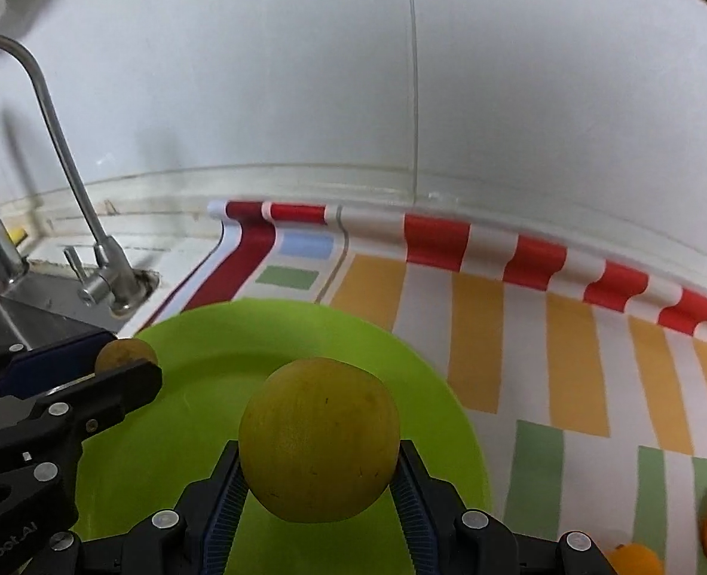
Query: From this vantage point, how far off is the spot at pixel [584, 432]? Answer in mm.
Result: about 152 millimeters
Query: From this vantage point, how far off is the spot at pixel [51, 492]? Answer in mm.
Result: about 52 millimeters
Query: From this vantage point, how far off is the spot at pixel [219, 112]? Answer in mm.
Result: about 249 millimeters
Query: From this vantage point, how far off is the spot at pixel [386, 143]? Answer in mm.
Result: about 236 millimeters
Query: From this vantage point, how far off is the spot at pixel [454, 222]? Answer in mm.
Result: about 230 millimeters
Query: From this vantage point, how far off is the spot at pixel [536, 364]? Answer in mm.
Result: about 188 millimeters
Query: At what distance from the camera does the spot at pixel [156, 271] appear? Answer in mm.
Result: about 281 millimeters
